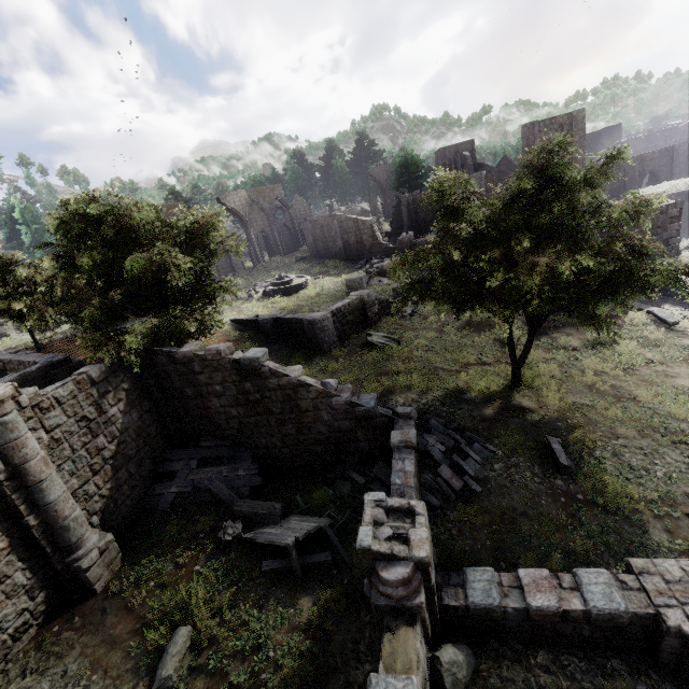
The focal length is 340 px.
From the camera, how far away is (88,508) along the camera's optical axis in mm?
9891

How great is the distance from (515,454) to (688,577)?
5511 millimetres

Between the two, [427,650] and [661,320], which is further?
[661,320]

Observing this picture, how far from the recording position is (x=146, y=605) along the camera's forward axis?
8.85m

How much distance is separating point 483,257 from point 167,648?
1347 centimetres

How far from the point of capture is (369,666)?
7.22 metres

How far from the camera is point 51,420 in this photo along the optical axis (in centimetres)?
950

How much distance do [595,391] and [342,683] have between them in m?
14.0

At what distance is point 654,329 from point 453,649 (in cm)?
1819

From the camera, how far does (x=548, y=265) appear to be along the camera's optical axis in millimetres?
10641

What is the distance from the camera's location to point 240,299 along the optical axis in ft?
112

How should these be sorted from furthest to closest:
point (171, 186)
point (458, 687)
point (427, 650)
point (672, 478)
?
point (171, 186) → point (672, 478) → point (427, 650) → point (458, 687)

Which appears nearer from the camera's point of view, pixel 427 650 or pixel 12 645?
pixel 427 650

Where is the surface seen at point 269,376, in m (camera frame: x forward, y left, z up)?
(11.82, 2.57, -1.09)

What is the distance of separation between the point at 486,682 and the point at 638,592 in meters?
3.50

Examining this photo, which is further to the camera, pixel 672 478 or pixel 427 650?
pixel 672 478

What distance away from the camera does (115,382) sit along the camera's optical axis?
1152 cm

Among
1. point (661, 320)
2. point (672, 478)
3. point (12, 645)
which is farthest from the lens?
point (661, 320)

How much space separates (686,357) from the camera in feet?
50.9

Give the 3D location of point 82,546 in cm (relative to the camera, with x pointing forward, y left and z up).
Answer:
(925, 704, -542)

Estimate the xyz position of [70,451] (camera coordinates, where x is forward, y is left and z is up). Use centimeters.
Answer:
(988, 785, -307)

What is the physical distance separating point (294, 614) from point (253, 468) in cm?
527

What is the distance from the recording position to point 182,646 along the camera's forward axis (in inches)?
296
